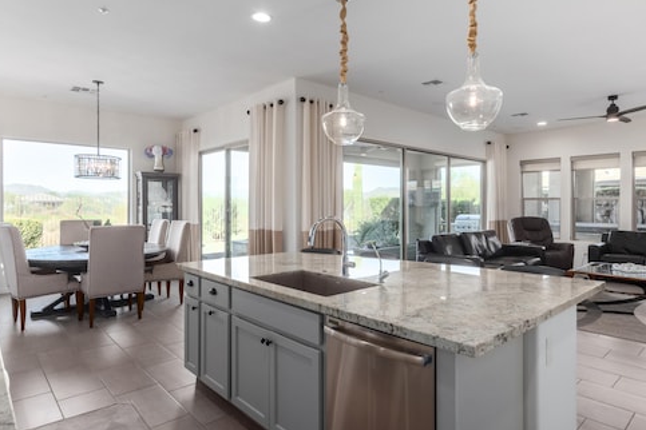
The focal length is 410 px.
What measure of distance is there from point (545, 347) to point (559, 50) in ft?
11.3

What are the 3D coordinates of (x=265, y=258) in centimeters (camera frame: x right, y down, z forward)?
(-45, 35, 333)

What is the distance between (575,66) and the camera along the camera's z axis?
434cm

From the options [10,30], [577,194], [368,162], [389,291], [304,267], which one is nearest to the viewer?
[389,291]

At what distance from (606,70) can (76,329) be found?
21.1 ft

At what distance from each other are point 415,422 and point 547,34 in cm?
359

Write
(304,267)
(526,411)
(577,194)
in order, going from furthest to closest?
(577,194) → (304,267) → (526,411)

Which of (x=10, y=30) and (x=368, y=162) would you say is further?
(x=368, y=162)

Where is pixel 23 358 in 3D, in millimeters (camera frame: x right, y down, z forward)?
(-2457, 1181, 3550)

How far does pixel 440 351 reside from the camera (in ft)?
4.54

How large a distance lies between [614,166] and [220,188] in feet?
23.3

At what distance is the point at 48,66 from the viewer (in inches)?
183

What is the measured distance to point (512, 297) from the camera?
1843mm

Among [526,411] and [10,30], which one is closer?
[526,411]

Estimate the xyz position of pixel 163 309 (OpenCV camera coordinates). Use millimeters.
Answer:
(-1915, 1138, 5108)

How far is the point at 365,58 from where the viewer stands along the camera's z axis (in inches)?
167

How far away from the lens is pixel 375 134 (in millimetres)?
5955

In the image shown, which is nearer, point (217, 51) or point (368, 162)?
point (217, 51)

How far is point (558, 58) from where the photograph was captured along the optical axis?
4118 mm

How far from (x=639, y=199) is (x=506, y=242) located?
2450 mm

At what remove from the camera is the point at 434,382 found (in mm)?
1387

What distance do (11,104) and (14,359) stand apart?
163 inches

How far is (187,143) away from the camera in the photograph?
7.09 meters
